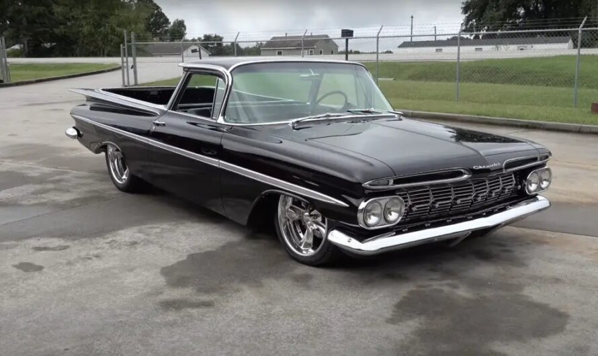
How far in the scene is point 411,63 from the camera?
92.0 ft

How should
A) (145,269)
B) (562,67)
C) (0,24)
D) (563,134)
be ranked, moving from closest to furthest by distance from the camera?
(145,269) → (563,134) → (562,67) → (0,24)

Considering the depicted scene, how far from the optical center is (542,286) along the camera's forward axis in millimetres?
3889

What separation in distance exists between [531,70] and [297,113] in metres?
21.3

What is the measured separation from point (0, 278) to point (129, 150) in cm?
216

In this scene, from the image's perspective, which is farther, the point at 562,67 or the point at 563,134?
the point at 562,67

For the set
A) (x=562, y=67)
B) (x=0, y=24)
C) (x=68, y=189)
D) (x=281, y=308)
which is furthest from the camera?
(x=0, y=24)

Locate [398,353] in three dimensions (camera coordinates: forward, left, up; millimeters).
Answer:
(3037, -510, -897)

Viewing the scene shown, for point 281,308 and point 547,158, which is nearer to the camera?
point 281,308

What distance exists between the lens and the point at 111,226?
5.31 m

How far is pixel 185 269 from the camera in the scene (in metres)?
4.27

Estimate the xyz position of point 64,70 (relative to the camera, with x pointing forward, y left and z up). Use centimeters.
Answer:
(3100, 1224, 562)

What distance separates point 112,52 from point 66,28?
4901mm

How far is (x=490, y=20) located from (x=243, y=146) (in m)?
60.1

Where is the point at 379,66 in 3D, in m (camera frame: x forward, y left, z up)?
(27.23, -3.71, 5.12)

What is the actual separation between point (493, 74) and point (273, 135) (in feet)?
68.7

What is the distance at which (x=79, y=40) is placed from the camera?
196 ft

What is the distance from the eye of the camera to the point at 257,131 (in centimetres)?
455

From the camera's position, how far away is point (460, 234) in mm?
3898

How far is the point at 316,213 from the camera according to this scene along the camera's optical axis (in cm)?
413

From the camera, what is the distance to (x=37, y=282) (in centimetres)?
403

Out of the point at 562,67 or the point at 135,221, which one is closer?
the point at 135,221

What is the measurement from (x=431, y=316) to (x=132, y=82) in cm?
2237
